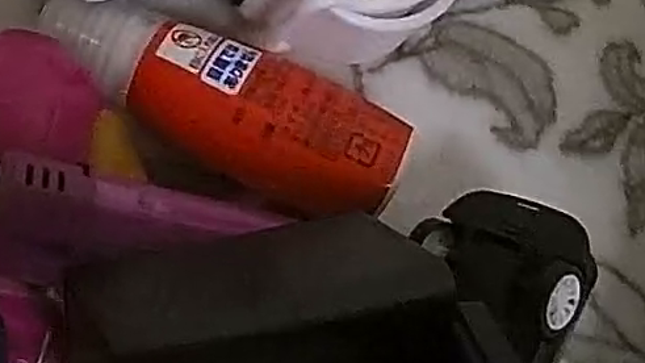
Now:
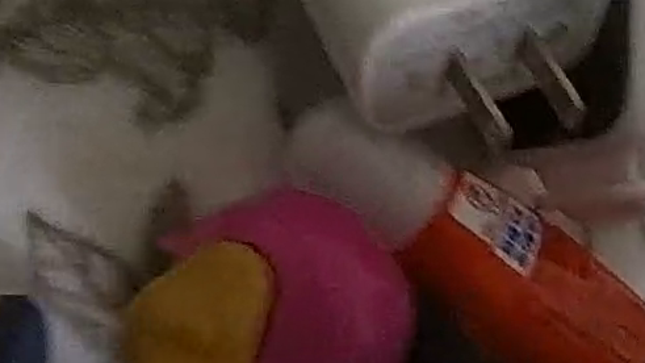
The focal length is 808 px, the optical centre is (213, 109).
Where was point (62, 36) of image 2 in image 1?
out of view
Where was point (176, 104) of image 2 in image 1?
out of view
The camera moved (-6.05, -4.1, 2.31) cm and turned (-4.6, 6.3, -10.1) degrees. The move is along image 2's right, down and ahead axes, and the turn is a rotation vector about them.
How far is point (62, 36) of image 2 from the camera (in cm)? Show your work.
In image 1: out of view, so can't triangulate
Depth by eye ~ 13.3 cm
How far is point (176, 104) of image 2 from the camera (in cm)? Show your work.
In image 1: out of view, so can't triangulate
Depth by eye ~ 13.5 cm
